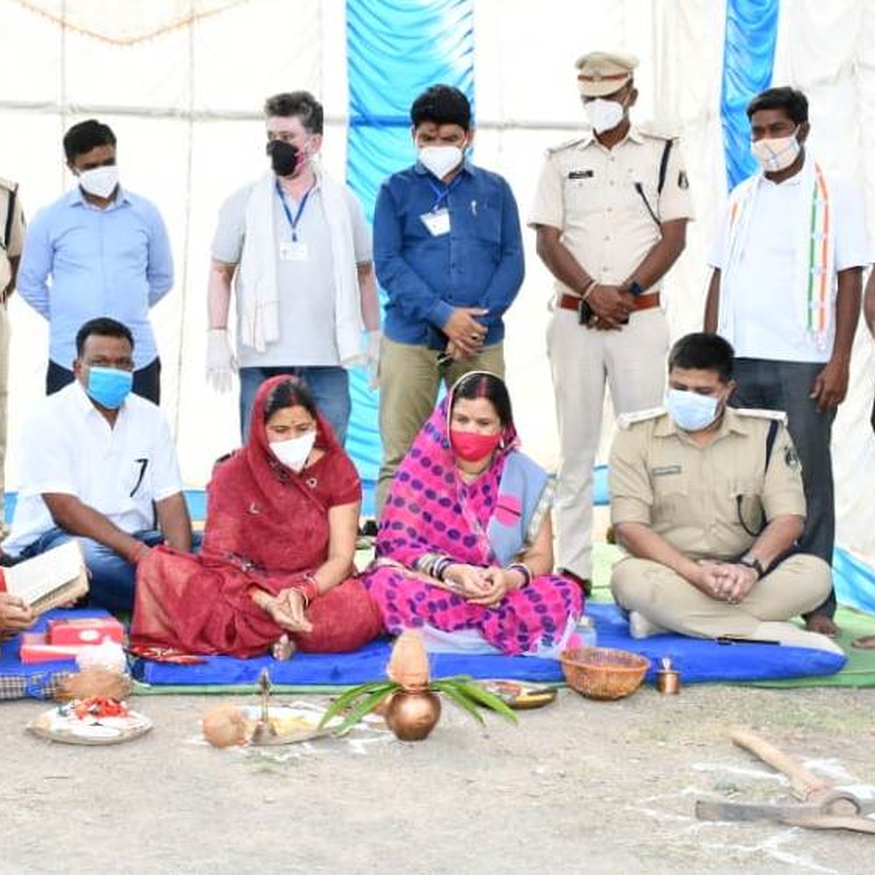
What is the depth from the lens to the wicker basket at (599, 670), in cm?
419.9
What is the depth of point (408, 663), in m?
3.707
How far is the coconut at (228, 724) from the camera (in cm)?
363.3
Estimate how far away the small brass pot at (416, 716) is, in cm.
372.1
